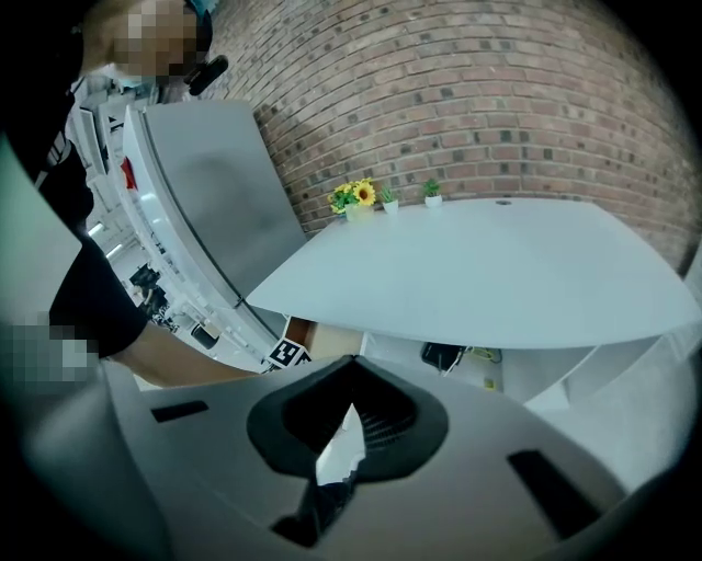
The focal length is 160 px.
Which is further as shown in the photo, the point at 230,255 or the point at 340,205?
the point at 340,205

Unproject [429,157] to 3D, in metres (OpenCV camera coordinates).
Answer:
(0.285, -0.452, 0.501)

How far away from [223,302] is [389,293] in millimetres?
631

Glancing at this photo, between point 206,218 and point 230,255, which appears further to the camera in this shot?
point 230,255

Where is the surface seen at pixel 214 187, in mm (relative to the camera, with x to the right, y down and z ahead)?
(-501, -332, 455)

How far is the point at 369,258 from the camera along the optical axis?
0.408m

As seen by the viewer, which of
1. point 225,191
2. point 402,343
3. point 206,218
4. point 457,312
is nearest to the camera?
point 457,312

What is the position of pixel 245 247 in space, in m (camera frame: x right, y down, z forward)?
(-0.428, -0.128, 0.590)

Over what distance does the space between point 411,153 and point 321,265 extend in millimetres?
536

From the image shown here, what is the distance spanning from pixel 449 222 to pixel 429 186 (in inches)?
7.23

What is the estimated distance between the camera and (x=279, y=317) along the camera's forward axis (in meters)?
0.730

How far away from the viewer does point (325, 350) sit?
1.734ft

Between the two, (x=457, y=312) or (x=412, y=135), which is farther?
(x=412, y=135)

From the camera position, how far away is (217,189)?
0.467 m

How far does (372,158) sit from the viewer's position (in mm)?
581

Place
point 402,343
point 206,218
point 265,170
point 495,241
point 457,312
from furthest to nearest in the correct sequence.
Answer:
point 402,343, point 265,170, point 206,218, point 495,241, point 457,312

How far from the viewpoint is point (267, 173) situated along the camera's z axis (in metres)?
0.653

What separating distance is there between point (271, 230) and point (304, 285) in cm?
46.2

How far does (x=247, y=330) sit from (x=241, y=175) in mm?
665

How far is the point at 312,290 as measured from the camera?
0.369 metres

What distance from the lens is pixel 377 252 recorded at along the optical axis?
1.363ft

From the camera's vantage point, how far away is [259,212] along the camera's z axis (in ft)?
2.103

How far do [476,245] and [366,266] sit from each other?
0.250 m
